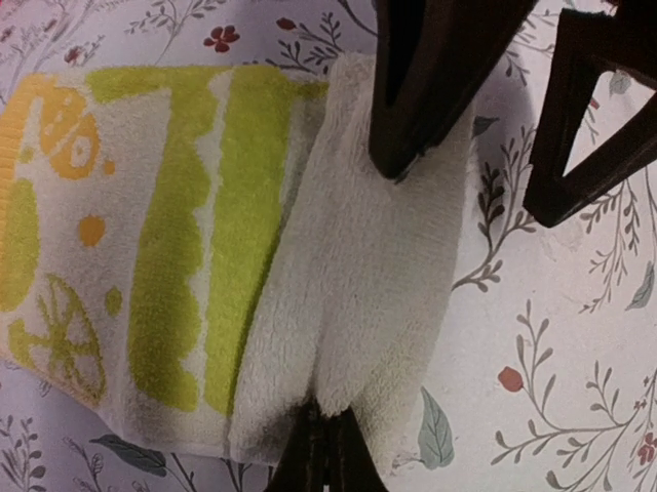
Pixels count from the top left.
Query: Tool tip moves 6 cm along its heading. Still short of the lemon-print towel at [149, 179] afterwards? Return a boolean.
Result: False
Query: need to line up on the lemon-print towel at [149, 179], how much each way
Result: Left by 5.7 cm, up by 6.1 cm
